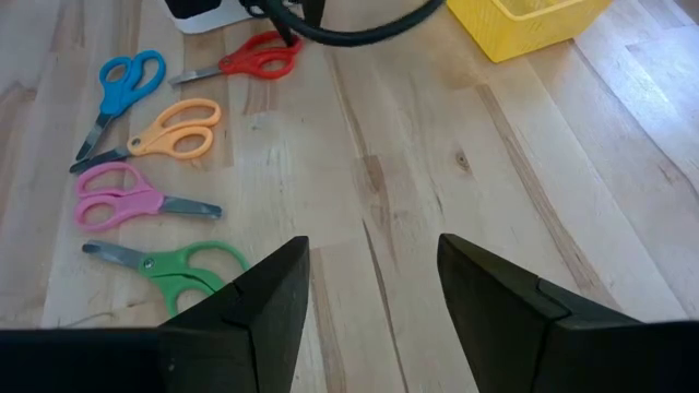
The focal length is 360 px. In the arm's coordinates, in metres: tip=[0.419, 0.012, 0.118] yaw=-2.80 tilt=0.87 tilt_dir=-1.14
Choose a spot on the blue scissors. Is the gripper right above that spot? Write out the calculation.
Blue scissors: pixel (122, 94)
Spot straight below the gripper: (387, 323)
Gap right in the image: about -0.221 m
Gap up in the image: about 0.190 m
Image right, in the arm's axes = (cos(yaw), sin(yaw)) = (cos(-2.80), sin(-2.80)) = (-0.942, -0.335)
Image up, in the arm's axes = (-sin(yaw), cos(yaw)) = (0.335, -0.942)
Move = gap right * image right + gap up * image up = -0.221 * (-0.942, -0.335) + 0.190 * (0.335, -0.942) = (0.272, -0.105) m
Goal = tip + move = (0.419, 0.012) + (0.272, -0.105) = (0.691, -0.093) m
Length of the move = sqrt(0.272^2 + (-0.105)^2) = 0.292 m
Lined up (within 0.02 m)? 0.292 >= 0.02, so no
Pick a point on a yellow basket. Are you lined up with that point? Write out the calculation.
Yellow basket: pixel (513, 26)
Spot straight below the gripper: (387, 323)
Gap right in the image: about 0.106 m
Gap up in the image: about 0.203 m
Image right, in the arm's axes = (cos(yaw), sin(yaw)) = (cos(-2.80), sin(-2.80)) = (-0.942, -0.335)
Image up, in the arm's axes = (-sin(yaw), cos(yaw)) = (0.335, -0.942)
Move = gap right * image right + gap up * image up = 0.106 * (-0.942, -0.335) + 0.203 * (0.335, -0.942) = (-0.032, -0.227) m
Goal = tip + move = (0.419, 0.012) + (-0.032, -0.227) = (0.387, -0.215) m
Length of the move = sqrt((-0.032)^2 + (-0.227)^2) = 0.229 m
Lined up (within 0.02 m)? 0.229 >= 0.02, so no
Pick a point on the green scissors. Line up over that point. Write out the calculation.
Green scissors: pixel (164, 268)
Spot straight below the gripper: (387, 323)
Gap right in the image: about -0.147 m
Gap up in the image: about 0.034 m
Image right, in the arm's axes = (cos(yaw), sin(yaw)) = (cos(-2.80), sin(-2.80)) = (-0.942, -0.335)
Image up, in the arm's axes = (-sin(yaw), cos(yaw)) = (0.335, -0.942)
Move = gap right * image right + gap up * image up = -0.147 * (-0.942, -0.335) + 0.034 * (0.335, -0.942) = (0.150, 0.017) m
Goal = tip + move = (0.419, 0.012) + (0.150, 0.017) = (0.569, 0.029) m
Length of the move = sqrt(0.150^2 + 0.017^2) = 0.151 m
Lined up already (within 0.02 m)? 0.151 >= 0.02, so no
